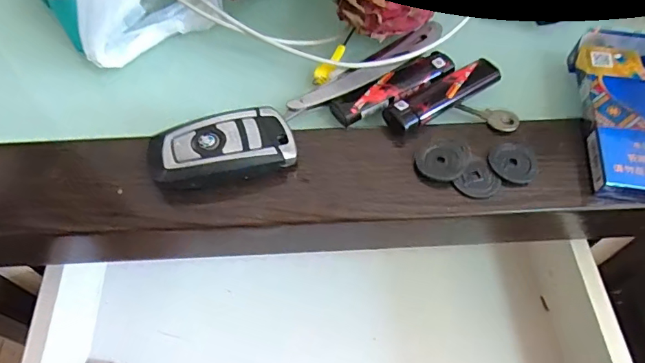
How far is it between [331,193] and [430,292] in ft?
0.57

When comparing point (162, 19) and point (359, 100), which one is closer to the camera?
point (359, 100)

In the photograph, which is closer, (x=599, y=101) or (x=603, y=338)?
(x=599, y=101)

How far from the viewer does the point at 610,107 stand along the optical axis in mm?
256

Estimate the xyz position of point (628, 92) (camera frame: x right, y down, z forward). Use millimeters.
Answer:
(172, -50, 262)

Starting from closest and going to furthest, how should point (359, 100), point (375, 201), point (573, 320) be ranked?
1. point (375, 201)
2. point (359, 100)
3. point (573, 320)

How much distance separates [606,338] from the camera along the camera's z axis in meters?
0.30

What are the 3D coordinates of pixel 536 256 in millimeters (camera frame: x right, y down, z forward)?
(177, 62, 386)

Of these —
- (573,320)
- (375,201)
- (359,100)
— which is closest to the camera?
(375,201)

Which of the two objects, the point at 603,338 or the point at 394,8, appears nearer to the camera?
the point at 394,8

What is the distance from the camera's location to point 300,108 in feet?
0.90

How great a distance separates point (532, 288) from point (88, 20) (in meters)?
0.38

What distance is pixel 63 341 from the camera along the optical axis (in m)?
0.32

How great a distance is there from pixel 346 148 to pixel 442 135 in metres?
0.05

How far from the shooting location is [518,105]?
275 mm

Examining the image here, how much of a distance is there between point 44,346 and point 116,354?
0.207 ft

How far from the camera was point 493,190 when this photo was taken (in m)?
0.24

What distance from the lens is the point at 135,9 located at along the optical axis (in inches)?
11.06

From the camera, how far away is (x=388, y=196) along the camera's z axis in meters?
0.24

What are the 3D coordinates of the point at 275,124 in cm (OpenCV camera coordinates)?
(-2.6, -3.1, 25.5)

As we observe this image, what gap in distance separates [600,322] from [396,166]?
0.597ft

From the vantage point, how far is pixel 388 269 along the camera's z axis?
1.266ft

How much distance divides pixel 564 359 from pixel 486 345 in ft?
0.19
